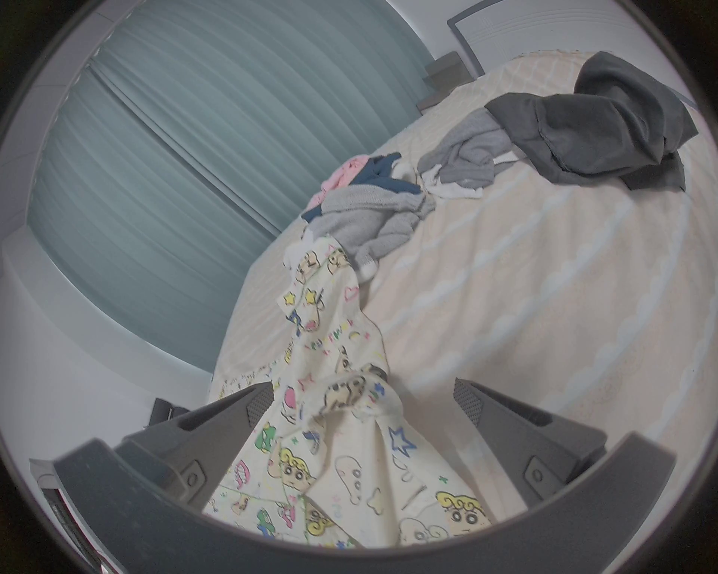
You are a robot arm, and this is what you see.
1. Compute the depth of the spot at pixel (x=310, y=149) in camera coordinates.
It's 99.9cm away.
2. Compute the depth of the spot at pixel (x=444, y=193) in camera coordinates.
It's 29.5cm away.
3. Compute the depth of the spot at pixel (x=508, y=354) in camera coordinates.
It's 12.5cm away.
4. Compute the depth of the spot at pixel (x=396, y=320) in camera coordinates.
It's 21.8cm away.
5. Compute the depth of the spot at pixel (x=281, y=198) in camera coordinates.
It's 109.7cm away.
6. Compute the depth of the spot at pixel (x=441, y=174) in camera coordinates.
It's 30.3cm away.
